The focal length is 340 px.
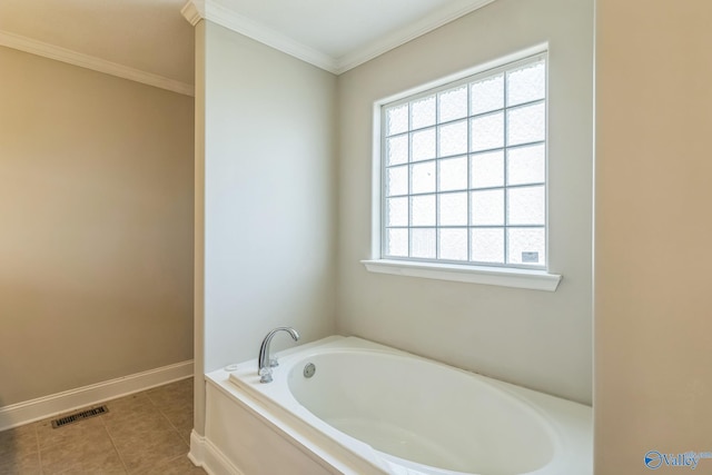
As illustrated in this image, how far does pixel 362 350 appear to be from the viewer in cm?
216

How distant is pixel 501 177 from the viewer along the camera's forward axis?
1815mm

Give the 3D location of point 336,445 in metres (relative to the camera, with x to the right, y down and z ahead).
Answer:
(-0.07, 0.76, 1.23)

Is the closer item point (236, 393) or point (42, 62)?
point (236, 393)

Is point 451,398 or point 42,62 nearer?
point 451,398

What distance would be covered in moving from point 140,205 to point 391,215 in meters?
2.00

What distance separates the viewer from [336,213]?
259 cm

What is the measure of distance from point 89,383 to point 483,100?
3289mm

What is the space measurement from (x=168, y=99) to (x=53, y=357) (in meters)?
2.12

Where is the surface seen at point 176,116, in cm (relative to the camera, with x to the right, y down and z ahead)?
(-153, -104, 288)

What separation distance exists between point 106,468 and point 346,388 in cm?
134

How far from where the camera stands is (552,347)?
158 cm

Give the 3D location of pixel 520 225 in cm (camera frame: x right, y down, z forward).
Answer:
(85, -6, 175)

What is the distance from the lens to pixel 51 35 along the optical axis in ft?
6.98

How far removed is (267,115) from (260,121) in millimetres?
73

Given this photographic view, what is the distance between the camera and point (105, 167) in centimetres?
253

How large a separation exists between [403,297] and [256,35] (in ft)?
6.13

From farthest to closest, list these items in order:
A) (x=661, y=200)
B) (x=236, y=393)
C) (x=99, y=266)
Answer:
(x=99, y=266) → (x=236, y=393) → (x=661, y=200)

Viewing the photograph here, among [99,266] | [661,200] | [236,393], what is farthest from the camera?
[99,266]

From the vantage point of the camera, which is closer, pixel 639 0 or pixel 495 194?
pixel 639 0

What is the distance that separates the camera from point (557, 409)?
1456 mm

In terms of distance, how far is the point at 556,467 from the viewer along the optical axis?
114 centimetres

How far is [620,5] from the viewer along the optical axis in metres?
0.62
